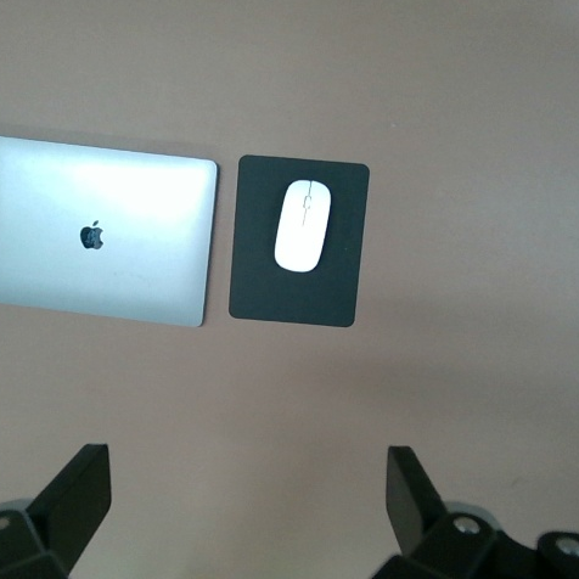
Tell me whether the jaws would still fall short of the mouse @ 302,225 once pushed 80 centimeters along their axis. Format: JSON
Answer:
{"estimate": false}
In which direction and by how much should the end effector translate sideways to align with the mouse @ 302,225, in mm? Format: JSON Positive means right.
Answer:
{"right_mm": 40}
